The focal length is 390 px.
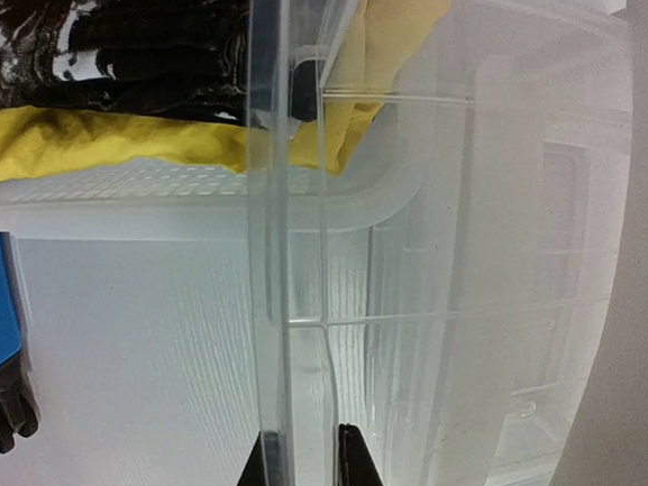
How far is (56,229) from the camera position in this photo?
0.506 ft

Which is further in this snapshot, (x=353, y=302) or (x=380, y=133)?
(x=353, y=302)

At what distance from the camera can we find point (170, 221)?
6.12 inches

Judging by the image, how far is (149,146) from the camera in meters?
0.154

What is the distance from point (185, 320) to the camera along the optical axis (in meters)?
0.273

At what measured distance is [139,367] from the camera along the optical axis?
281 mm

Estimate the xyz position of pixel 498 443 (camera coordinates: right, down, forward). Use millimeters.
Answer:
(162, 184, 298)

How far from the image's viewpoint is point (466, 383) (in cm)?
28.5

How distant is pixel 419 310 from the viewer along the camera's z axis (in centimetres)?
27.1

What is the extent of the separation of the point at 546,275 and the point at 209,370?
0.276 meters

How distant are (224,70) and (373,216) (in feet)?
0.268

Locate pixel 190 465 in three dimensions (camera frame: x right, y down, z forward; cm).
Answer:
(-12.2, 20.5, 30.0)

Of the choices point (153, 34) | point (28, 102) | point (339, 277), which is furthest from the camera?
point (339, 277)

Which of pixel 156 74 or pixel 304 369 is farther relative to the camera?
pixel 304 369

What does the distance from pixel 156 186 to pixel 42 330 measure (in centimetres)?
23.1

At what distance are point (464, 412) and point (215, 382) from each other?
0.681 ft

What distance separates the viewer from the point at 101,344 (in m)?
0.277

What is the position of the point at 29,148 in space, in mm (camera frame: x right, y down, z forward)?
(-147, -48, 151)

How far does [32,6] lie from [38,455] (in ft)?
1.457

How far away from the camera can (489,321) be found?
275 millimetres

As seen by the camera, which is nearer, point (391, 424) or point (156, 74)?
point (156, 74)

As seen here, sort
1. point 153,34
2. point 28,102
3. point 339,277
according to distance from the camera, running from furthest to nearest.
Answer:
point 339,277 > point 28,102 > point 153,34
